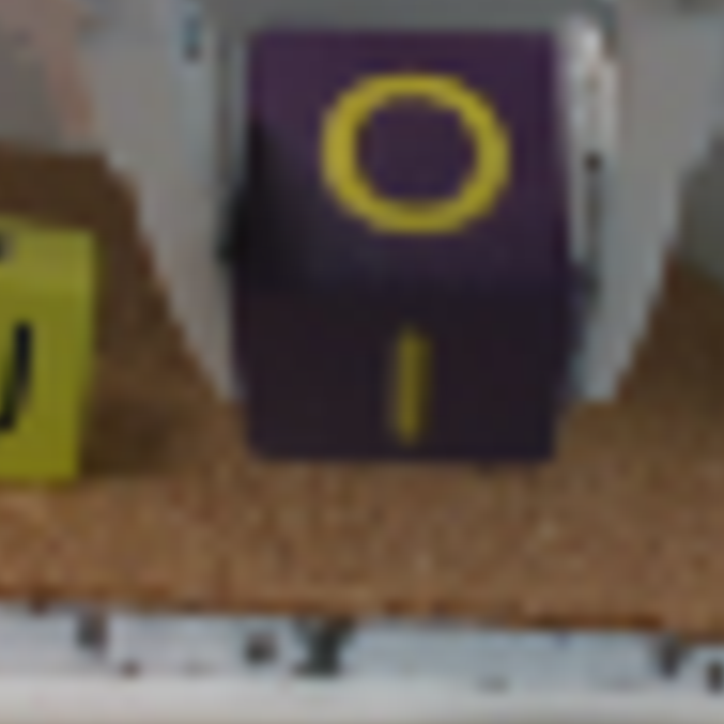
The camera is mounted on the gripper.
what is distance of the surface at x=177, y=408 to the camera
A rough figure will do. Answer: Around 30 centimetres.
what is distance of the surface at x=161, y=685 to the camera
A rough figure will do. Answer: Around 22 centimetres.
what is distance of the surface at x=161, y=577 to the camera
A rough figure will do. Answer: Around 24 centimetres.
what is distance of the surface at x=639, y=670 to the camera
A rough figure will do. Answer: Around 24 centimetres.
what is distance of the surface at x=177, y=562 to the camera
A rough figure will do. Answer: Around 24 centimetres.
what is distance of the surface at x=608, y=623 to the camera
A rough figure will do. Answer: Around 24 centimetres.
